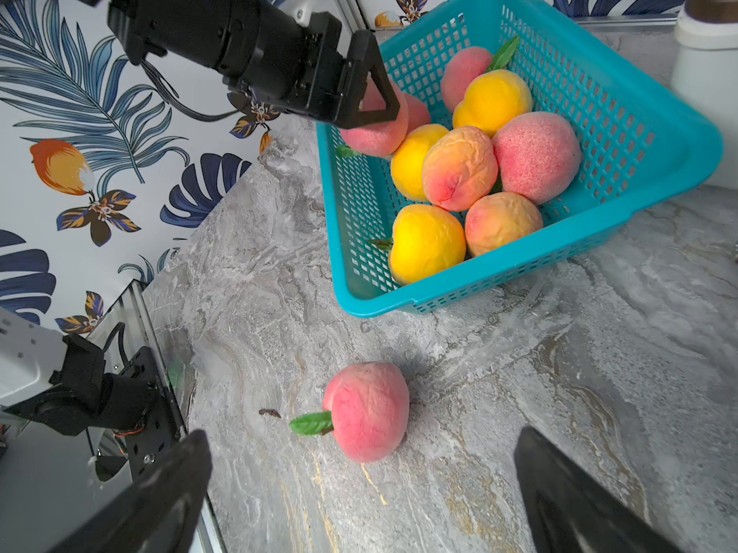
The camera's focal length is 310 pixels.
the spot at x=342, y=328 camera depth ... 37 cm
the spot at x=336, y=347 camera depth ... 36 cm
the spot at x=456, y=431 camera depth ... 27 cm
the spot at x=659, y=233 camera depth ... 26 cm
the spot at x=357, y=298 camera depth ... 25 cm
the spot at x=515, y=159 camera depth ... 28 cm
